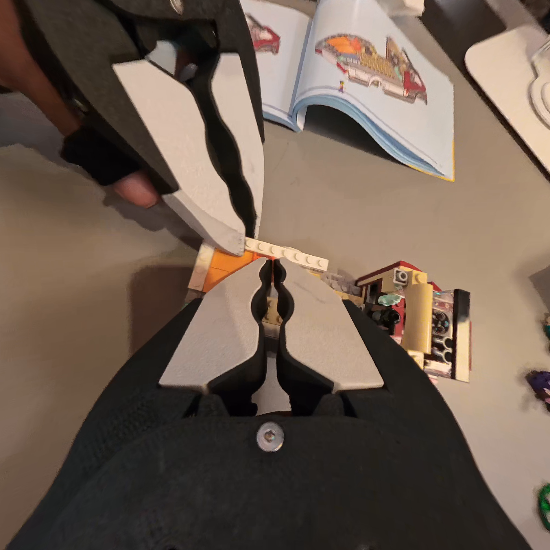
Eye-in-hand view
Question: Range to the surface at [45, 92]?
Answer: The camera is 3.4 inches from the surface at [45, 92].

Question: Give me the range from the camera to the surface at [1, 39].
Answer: Estimated at 3.0 inches.

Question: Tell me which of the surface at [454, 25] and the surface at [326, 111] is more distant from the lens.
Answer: My answer is the surface at [454, 25].

